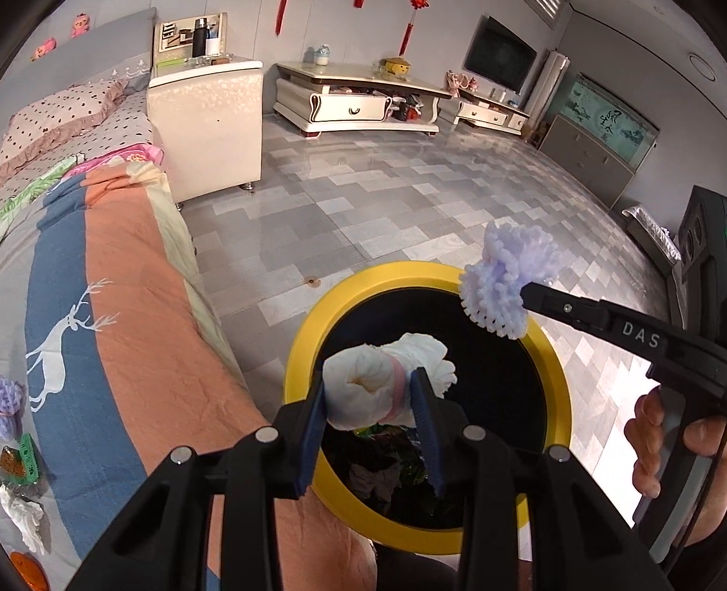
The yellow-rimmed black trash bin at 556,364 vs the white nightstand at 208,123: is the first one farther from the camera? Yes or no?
no
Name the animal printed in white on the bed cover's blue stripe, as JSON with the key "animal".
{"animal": "deer"}
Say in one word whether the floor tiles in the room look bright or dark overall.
Bright
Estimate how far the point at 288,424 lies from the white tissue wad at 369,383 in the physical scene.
3.5 centimetres
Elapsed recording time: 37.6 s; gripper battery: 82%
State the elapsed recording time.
37.6 s
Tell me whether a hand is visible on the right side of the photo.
Yes, it is.
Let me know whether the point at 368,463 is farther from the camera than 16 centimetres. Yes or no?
yes
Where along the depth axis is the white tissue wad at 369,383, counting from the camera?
10.7 centimetres
